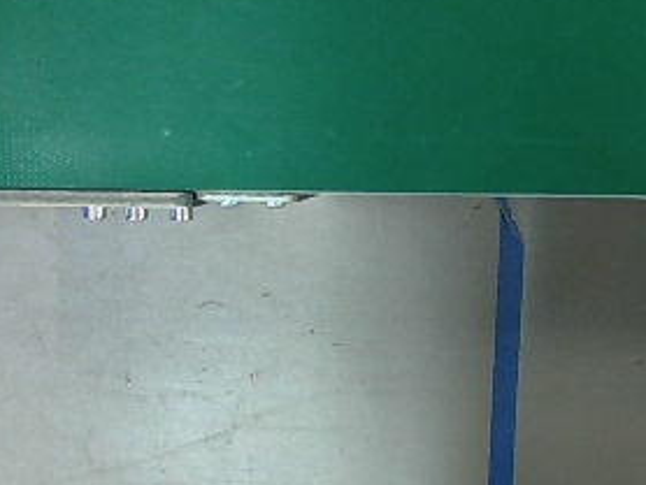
- Which object has the greater depth, the spot at <145, 40> or the spot at <393, 316>?
- the spot at <393, 316>
- How far does the spot at <593, 47> lie from the point of view of this shot, in centimetres?
- about 34.2 cm
- As seen in the photo, which lies farther from the camera: the spot at <535, 149> or the spot at <145, 272>?
- the spot at <145, 272>
